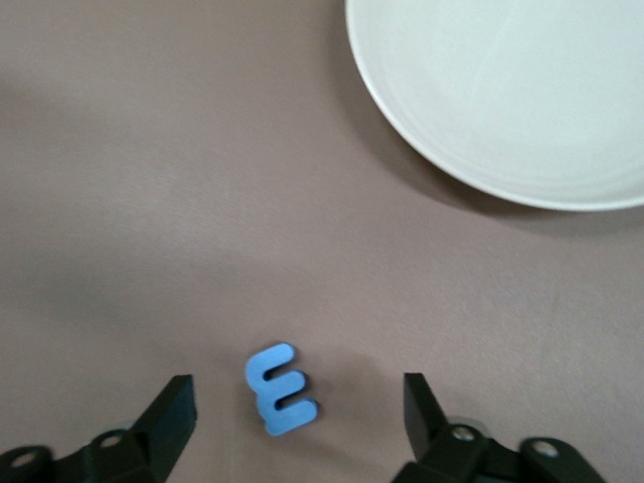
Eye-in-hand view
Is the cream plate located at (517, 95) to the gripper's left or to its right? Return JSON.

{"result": "right"}

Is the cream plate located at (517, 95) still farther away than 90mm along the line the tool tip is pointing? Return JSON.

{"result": false}

